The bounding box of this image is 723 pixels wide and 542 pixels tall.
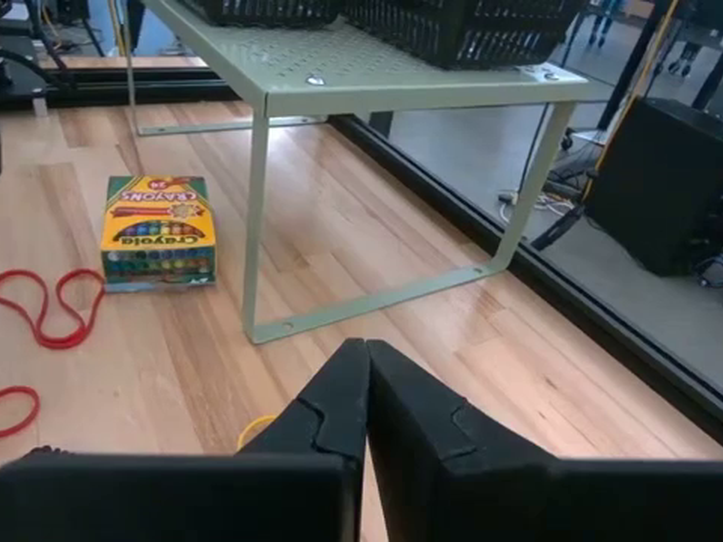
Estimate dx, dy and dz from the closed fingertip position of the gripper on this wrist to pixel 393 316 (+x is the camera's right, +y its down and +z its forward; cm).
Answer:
(1.9, 1.2, 23.2)

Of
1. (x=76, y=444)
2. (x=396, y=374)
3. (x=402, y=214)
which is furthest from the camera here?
(x=402, y=214)

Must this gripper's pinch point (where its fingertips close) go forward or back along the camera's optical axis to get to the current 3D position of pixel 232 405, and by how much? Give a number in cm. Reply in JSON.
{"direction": "forward", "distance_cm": 14.8}

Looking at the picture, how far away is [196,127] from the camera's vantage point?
531 millimetres

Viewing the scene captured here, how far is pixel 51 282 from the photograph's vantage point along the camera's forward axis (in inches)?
11.92

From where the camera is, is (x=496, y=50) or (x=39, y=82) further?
(x=39, y=82)

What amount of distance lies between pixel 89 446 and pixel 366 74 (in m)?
0.231

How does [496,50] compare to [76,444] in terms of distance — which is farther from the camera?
[496,50]

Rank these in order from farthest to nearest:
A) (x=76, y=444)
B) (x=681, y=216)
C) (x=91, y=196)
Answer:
(x=681, y=216), (x=91, y=196), (x=76, y=444)

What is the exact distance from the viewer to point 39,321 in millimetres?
274

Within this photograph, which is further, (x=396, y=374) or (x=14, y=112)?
(x=14, y=112)

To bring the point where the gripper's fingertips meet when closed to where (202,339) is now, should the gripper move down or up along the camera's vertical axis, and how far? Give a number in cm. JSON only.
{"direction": "down", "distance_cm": 2.2}

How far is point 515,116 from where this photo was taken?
3.593 m

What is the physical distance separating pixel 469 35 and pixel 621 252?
2229 millimetres

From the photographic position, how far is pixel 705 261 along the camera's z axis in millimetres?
2189

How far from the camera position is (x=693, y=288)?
2.088 meters

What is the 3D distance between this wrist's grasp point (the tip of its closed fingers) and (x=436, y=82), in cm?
19.9

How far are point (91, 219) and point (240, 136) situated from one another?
0.710 feet

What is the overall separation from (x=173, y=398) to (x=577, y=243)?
2.241 meters

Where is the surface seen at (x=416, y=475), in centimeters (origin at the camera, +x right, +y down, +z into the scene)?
(0.7, 2.8, 6.7)

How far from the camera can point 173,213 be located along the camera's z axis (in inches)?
13.53

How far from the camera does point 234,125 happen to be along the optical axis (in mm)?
552

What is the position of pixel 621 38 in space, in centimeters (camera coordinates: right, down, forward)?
(275.5, -247.7, 540.3)

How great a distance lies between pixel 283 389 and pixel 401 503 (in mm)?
208

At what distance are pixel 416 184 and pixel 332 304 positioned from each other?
0.204 m

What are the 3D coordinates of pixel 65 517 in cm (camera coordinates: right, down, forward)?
(-2.1, 1.7, 3.3)

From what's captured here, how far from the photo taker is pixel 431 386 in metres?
0.081
